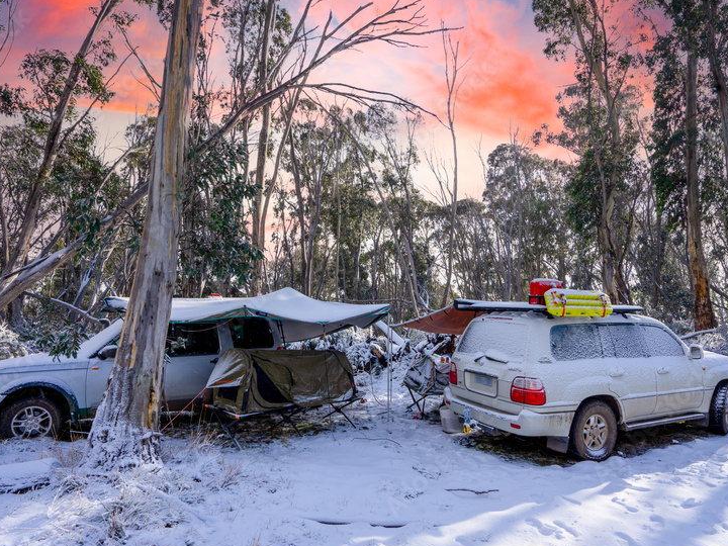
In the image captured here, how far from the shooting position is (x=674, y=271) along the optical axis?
31.9 meters

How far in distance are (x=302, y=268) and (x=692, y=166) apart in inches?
867

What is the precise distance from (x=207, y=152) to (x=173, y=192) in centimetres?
143

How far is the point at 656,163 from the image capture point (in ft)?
55.5

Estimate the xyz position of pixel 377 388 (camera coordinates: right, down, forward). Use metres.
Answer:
(0.30, 2.60, 10.74)

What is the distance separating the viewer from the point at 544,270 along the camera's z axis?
30745mm

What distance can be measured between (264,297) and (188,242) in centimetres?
138

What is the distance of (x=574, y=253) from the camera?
29167mm

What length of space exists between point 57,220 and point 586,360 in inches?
997

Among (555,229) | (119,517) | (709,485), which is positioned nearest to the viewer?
(119,517)

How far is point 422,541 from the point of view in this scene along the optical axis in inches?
133

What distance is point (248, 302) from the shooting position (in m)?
6.98

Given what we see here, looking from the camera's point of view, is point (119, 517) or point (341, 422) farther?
point (341, 422)

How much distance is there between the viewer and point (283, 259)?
33.2 metres

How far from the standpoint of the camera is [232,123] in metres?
6.44

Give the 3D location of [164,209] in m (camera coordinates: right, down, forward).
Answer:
(-2.19, -0.69, 5.30)

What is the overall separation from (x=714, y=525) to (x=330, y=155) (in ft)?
71.8

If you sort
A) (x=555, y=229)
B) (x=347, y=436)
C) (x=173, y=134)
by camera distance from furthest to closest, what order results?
(x=555, y=229) → (x=347, y=436) → (x=173, y=134)

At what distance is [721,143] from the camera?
17.1 metres

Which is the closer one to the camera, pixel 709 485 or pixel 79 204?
pixel 709 485

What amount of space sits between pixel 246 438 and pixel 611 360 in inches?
186

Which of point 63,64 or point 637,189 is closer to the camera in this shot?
point 63,64

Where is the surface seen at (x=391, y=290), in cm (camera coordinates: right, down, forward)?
(241, 157, 4175)
